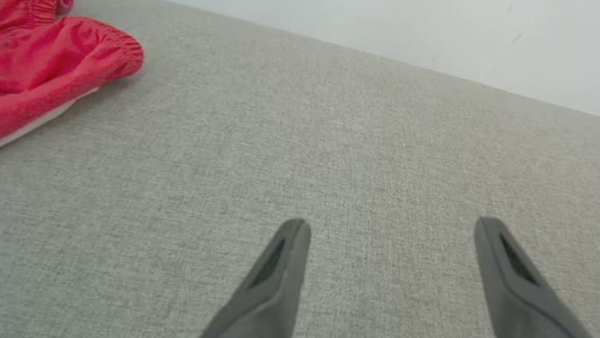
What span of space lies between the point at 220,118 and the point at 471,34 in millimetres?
536

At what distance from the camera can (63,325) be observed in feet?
0.531

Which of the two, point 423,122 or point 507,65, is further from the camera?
point 507,65

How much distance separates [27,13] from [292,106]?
0.172m

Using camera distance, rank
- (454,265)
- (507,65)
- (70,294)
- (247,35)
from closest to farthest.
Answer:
(70,294)
(454,265)
(247,35)
(507,65)

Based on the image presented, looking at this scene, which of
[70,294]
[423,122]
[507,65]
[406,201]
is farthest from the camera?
[507,65]

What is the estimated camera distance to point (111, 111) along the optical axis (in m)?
0.252

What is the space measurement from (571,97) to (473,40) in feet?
0.731

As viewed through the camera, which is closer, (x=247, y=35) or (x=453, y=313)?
(x=453, y=313)

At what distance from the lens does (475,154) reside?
273 mm

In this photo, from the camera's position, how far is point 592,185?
27.2 centimetres

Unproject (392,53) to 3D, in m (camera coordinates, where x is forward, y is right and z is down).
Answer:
(0.683, 0.154, -0.194)

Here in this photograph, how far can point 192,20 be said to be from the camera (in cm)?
38.6

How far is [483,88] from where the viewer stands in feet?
1.288

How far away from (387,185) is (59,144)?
16.6 cm

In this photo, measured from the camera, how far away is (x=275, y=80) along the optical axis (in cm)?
31.0

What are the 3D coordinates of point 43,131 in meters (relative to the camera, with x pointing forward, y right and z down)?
(0.231, -0.126, -0.019)

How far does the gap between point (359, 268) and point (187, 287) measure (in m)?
0.072

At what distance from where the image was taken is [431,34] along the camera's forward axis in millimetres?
654

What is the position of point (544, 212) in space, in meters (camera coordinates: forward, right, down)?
(0.236, 0.150, 0.027)

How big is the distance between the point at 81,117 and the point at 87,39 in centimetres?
4.7

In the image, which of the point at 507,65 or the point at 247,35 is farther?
the point at 507,65

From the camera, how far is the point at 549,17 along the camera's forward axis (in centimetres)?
60.1
